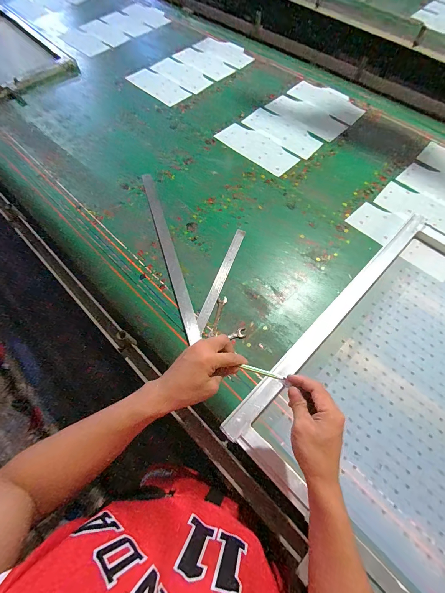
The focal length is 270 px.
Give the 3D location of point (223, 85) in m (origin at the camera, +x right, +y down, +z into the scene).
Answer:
(0.002, -0.812, 1.055)

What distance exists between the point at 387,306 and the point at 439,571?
1.564 ft

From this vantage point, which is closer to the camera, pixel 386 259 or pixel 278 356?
pixel 278 356

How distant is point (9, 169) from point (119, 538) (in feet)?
3.41

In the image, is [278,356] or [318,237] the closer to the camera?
[278,356]

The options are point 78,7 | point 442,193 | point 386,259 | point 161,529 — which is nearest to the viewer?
point 161,529

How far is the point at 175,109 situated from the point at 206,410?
101.4cm

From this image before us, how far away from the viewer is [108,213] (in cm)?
80.8

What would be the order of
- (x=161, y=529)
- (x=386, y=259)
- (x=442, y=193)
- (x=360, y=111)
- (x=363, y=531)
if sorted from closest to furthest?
(x=161, y=529) < (x=363, y=531) < (x=386, y=259) < (x=442, y=193) < (x=360, y=111)

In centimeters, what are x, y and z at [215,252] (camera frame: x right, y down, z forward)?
(-1.8, -11.8, 73.7)

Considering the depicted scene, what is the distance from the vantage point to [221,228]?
769 millimetres

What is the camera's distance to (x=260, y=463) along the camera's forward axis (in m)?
0.51

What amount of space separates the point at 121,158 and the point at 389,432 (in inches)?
40.34

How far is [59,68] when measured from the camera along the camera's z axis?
1.10 metres

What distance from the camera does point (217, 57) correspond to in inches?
43.47

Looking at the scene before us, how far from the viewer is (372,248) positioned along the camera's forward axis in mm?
726

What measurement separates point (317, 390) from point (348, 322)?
0.32m

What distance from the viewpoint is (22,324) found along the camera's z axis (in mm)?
1530

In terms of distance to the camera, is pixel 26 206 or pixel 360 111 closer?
pixel 26 206

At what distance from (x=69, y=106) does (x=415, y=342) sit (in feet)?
4.47

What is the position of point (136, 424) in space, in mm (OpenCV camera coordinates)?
(-116, 173, 370)

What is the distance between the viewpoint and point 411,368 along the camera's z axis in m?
0.59

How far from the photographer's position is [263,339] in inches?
24.93
